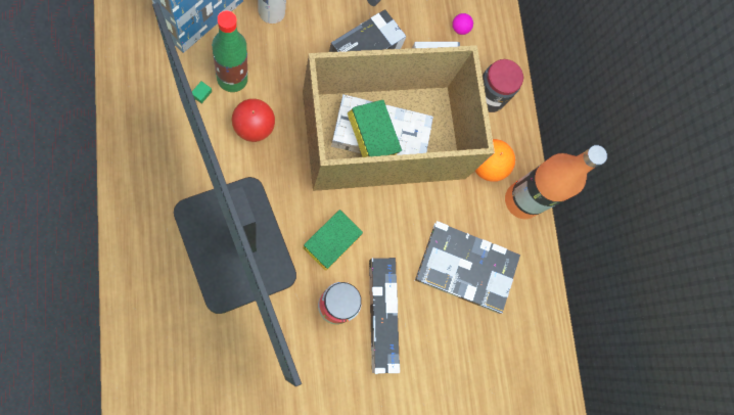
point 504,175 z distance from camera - 4.2 feet
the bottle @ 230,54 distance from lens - 3.8 feet
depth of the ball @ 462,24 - 4.5 feet
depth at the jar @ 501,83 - 4.2 feet
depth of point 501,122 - 4.5 feet
